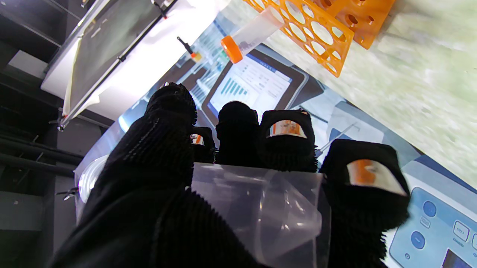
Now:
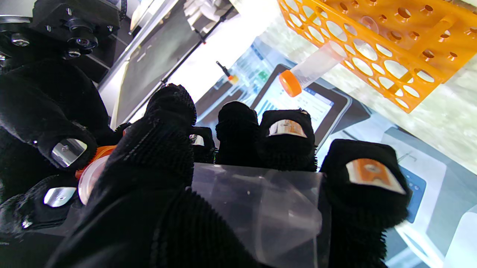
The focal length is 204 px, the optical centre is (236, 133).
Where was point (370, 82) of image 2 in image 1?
[306, 48]
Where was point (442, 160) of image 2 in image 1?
[380, 129]
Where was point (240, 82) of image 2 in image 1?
[204, 60]
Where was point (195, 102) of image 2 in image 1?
[157, 81]
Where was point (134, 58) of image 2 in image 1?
[88, 34]
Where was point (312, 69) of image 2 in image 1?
[252, 35]
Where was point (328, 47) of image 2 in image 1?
[269, 13]
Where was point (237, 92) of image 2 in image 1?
[201, 70]
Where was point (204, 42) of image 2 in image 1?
[165, 17]
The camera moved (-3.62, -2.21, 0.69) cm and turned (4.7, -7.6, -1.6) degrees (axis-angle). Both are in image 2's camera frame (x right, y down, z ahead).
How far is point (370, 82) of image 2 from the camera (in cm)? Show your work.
Match in image 1: (306, 48)
Lens distortion: small
Corrected for the turn = (306, 48) rotated by (-4.7, 7.6, 1.6) degrees = (337, 65)
Shift in x = 337 - 370 = -33 px
Pixels from centre = 337 - 236 = 101 px
Depth = (focal length * move right - pixels from centre * move ahead) / shift = (204 * (-3.62) - 101 * 0.69) / (-33) = (-738.48 - 69.69) / (-33) = -808.17 / (-33) = 24.5 cm
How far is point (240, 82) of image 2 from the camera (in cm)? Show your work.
Match in image 1: (204, 60)
Lens distortion: small
Corrected for the turn = (204, 60) rotated by (-4.7, 7.6, 1.6) degrees = (234, 79)
Shift in x = 234 - 240 = -6 px, too small to triangulate
Depth by eye: about 103.5 cm
